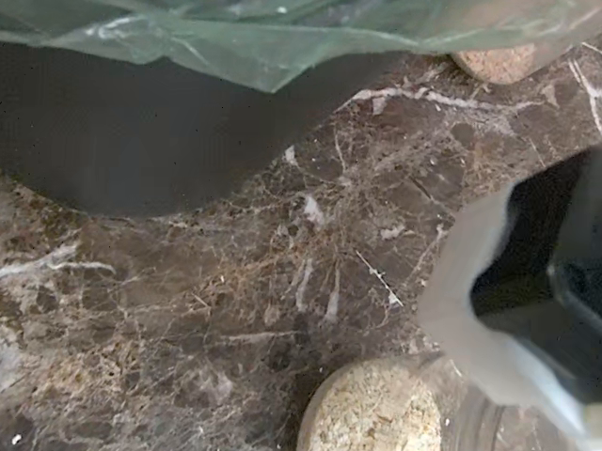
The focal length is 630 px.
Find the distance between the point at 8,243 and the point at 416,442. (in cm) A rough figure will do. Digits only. 19
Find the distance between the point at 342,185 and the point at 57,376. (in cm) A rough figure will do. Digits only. 16
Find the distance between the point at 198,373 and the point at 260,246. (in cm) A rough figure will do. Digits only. 6
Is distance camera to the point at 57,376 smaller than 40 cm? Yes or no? Yes
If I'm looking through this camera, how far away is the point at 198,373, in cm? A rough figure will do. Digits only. 29
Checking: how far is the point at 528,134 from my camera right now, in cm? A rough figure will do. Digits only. 40
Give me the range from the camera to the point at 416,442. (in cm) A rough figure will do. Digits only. 30
